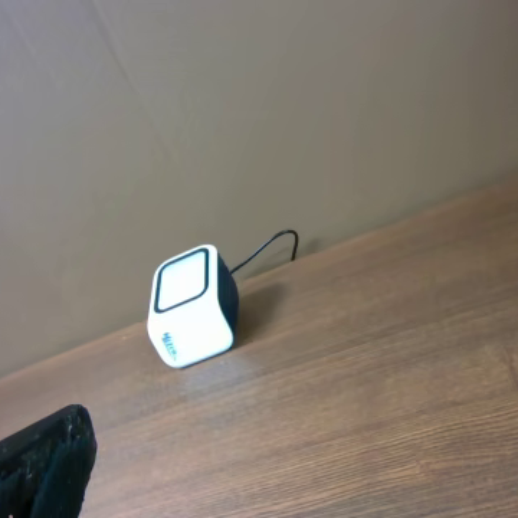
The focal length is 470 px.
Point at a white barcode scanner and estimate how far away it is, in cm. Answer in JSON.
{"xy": [194, 288], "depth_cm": 52.2}
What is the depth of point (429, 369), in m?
0.360
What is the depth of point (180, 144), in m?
0.604
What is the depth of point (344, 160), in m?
0.613
